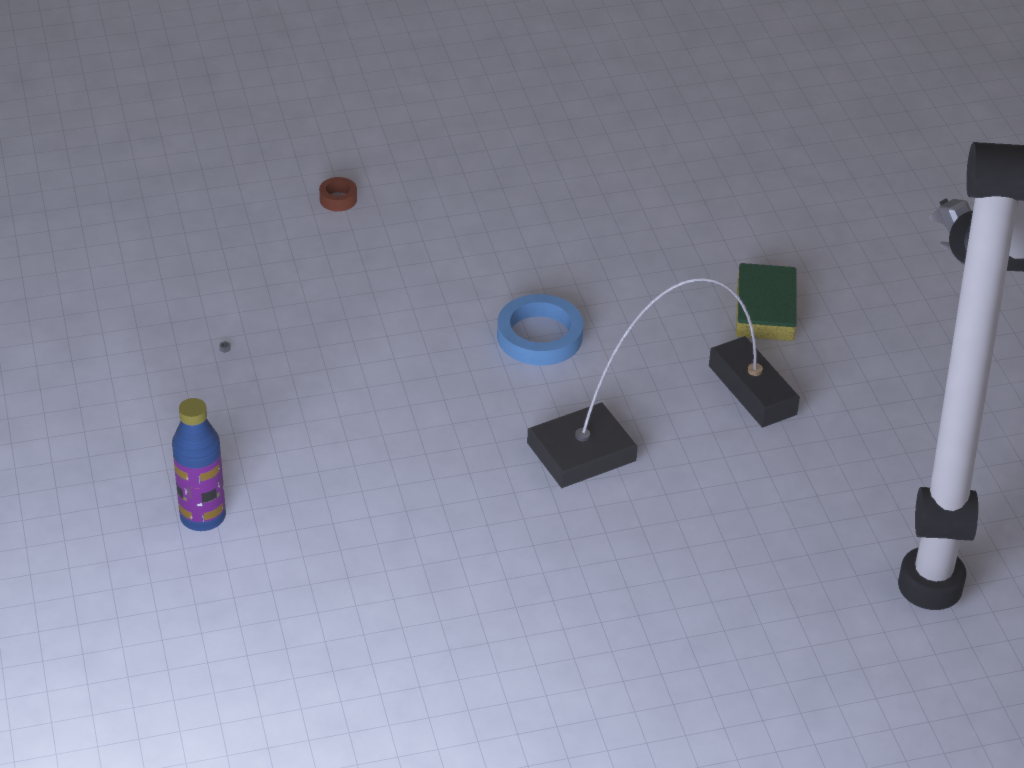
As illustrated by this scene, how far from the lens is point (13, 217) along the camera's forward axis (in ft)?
9.90

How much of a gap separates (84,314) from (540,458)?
0.62 m

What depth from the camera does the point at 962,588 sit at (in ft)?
8.37

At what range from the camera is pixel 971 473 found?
245.5cm

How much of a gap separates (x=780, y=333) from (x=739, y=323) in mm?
53

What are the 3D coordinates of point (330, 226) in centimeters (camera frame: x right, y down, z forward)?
(-23.9, -20.7, 302.1)

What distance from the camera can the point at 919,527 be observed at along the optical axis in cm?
248.5

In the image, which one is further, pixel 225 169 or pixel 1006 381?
pixel 225 169

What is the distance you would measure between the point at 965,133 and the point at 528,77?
620 mm

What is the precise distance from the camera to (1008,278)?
9.768 ft

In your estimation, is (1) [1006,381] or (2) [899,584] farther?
(1) [1006,381]

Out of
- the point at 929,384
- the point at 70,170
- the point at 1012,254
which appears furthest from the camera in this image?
the point at 70,170

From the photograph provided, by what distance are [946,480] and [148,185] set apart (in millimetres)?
1194

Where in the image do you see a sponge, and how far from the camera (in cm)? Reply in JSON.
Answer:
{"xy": [767, 301], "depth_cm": 288.7}

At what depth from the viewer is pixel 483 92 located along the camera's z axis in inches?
127.87

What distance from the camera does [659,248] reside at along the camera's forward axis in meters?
3.00

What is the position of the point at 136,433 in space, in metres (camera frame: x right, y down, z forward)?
(-0.446, 0.059, 2.728)

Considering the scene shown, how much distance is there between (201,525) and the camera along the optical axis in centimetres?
260.8
